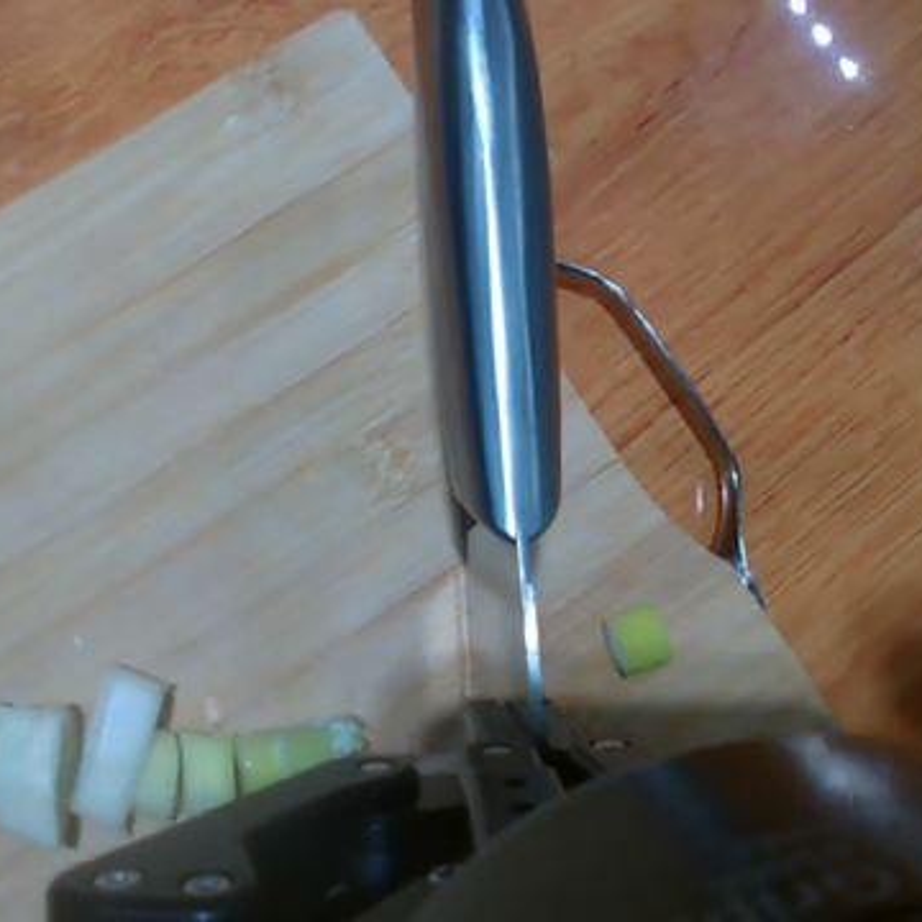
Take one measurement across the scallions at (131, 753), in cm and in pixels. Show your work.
Physical size ≈ 3.3 cm
Opposite edges: (112, 670), (145, 814)
Size in pixels = √((145 − 112)² + (814 − 670)²) = 148 px
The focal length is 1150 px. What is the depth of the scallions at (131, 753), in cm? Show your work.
Distance = focal length × physical size / size in pixels = 1150 × 3.3 / 148 = 25.6 cm
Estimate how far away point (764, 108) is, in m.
0.306
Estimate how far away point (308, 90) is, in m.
0.288
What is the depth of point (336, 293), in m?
0.282
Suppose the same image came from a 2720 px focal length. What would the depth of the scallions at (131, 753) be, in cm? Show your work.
Distance = focal length × physical size / size in pixels = 2720 × 3.3 / 148 = 60.6 cm
